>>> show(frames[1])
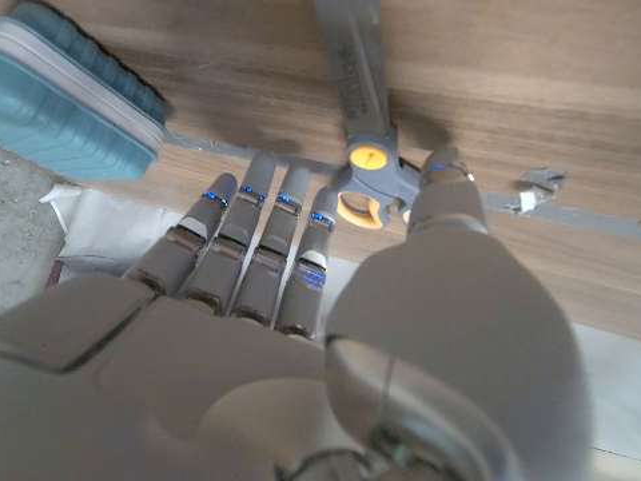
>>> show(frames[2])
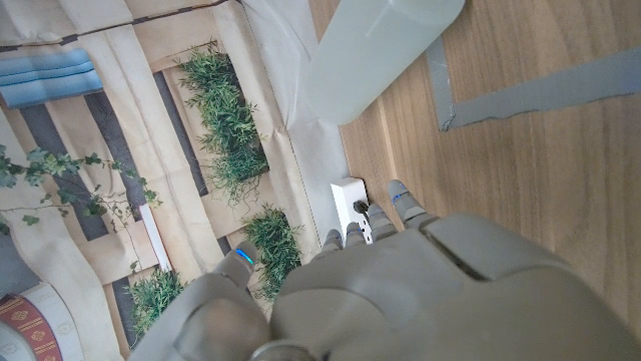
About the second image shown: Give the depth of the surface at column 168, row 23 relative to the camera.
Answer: 14.8 inches, roughly.
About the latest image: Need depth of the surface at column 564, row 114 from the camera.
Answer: Roughly 4.9 inches.
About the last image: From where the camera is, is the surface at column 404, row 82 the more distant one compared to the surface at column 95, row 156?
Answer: Nope.
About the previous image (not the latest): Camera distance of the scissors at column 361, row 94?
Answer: That's 4.4 inches.
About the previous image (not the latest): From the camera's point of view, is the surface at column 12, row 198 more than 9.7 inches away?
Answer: Yep.
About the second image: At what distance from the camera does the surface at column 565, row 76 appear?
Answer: Somewhere near 4.7 inches.
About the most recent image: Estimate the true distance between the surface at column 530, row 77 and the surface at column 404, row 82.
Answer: About 4.7 inches apart.
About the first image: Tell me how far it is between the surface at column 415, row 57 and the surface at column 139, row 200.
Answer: My estimate is 20.2 inches.
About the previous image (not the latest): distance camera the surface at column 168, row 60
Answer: The camera is 5.3 inches from the surface at column 168, row 60.
